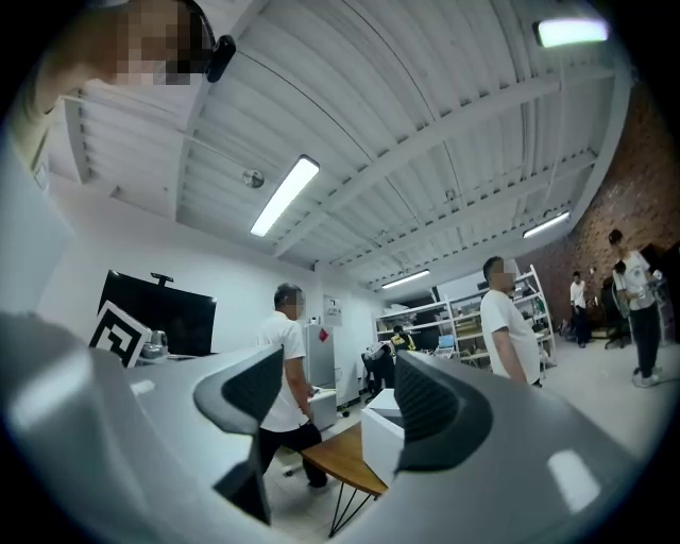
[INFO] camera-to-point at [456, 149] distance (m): 1.63
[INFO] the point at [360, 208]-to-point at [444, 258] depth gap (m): 1.72
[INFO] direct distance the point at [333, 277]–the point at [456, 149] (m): 3.70
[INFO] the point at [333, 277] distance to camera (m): 4.23
